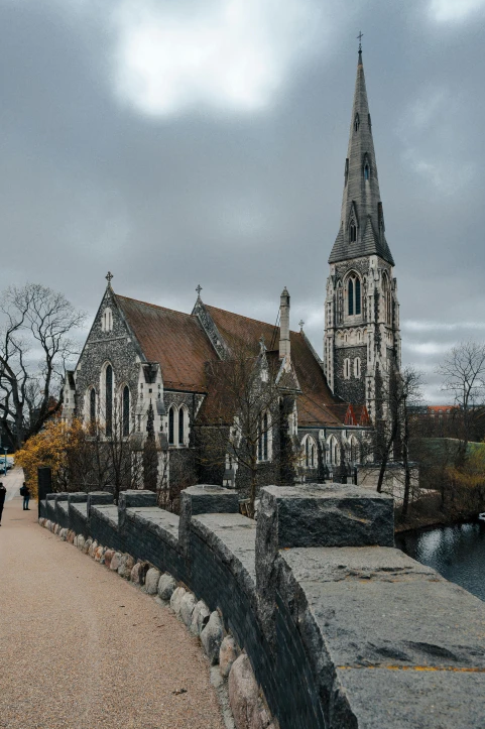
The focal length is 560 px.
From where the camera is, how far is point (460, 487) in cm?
3165

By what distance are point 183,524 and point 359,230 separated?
42.1m

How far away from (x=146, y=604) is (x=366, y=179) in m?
44.6

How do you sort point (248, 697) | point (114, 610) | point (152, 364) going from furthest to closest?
point (152, 364) → point (114, 610) → point (248, 697)

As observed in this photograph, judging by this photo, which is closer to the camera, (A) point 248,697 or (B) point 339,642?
(B) point 339,642

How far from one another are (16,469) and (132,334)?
47.7 m

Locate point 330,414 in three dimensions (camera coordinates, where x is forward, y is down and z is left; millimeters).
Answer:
(39686, 3549, -6168)

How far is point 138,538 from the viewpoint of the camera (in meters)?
7.75

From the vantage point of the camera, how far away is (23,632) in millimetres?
5534

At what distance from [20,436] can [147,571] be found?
33184mm

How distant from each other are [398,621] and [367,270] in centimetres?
4332

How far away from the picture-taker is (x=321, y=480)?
36856 mm

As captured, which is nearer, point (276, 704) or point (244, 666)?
point (276, 704)

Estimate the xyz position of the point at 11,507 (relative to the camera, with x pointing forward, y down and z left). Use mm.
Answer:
(26928, 6862, 11063)

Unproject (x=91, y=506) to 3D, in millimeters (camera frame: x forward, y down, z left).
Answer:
(10693, 2703, 2875)

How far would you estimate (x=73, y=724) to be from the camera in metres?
3.67

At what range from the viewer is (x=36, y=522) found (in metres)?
19.8

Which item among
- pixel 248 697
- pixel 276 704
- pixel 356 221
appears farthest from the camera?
pixel 356 221

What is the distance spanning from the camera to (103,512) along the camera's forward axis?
385 inches

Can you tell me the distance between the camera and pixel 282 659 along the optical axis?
8.96ft

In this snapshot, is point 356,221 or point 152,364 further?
point 356,221

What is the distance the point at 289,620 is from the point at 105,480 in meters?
20.9

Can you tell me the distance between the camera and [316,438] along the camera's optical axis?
121ft
